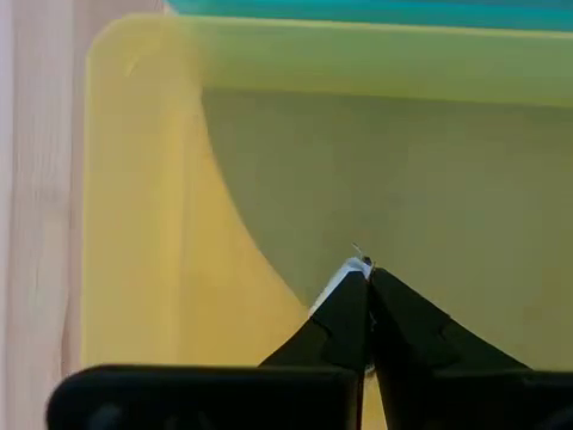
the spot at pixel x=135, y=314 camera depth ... 20.0 centimeters
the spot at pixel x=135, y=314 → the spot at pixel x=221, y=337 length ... 4.5 centimeters
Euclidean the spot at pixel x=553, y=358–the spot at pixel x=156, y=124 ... 23.3 centimeters
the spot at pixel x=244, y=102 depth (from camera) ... 19.5 centimeters
